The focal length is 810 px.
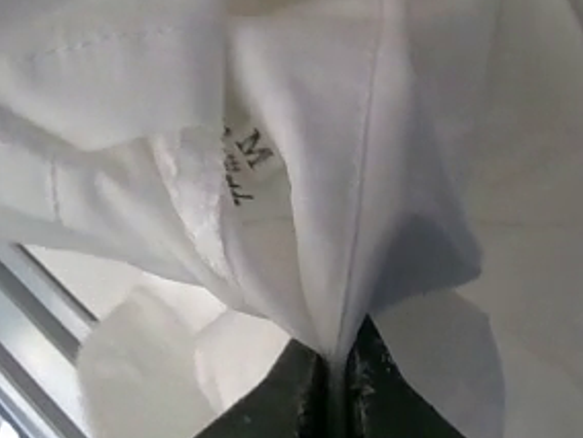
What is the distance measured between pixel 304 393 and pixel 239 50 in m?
0.059

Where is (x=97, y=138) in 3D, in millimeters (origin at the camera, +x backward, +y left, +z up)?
(-132, 31, 13)

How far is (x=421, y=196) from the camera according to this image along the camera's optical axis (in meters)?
0.126

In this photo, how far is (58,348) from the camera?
334 mm

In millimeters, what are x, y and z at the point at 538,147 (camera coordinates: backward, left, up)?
(-225, -71, 21)

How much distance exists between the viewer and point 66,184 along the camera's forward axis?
0.134 metres

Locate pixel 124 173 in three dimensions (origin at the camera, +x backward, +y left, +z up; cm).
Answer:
(-13.3, 2.7, 0.7)

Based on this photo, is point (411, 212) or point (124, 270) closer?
point (411, 212)

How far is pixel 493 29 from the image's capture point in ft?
0.746

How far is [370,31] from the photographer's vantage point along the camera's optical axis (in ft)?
0.450

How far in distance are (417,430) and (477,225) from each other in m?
0.150

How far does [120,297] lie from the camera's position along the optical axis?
1.026 ft

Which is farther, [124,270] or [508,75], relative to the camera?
[124,270]

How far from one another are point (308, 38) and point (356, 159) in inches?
0.95

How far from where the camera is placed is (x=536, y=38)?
0.225 metres

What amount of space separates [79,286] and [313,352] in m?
0.225

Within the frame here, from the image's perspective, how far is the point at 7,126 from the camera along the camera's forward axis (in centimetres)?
13.6

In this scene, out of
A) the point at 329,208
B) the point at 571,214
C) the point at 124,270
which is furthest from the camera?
the point at 124,270

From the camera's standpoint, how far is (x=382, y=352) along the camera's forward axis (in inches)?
4.76

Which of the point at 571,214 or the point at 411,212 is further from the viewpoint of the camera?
the point at 571,214

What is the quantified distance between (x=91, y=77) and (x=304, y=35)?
35mm

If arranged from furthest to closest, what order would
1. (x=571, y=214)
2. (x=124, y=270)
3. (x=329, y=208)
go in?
(x=124, y=270) → (x=571, y=214) → (x=329, y=208)
